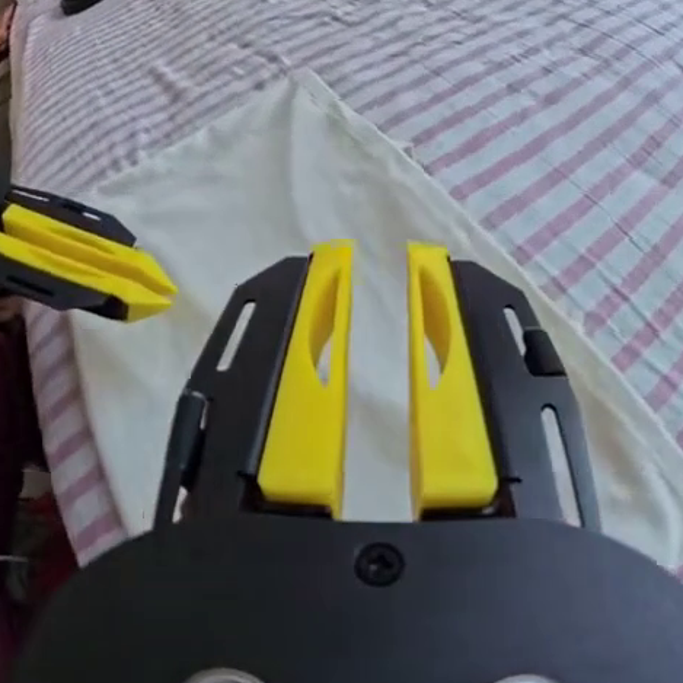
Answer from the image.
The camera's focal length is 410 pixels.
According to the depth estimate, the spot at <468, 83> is 0.393 m from the camera.
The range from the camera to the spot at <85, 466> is 0.324 m.
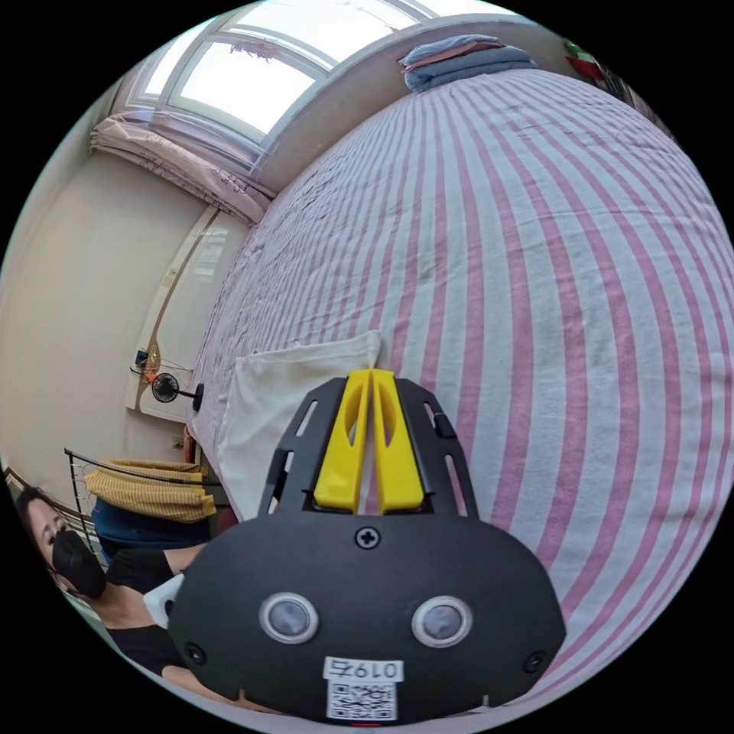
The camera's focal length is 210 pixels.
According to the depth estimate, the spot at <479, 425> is 0.151 m from the camera.
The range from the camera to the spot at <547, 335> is 0.128 m.
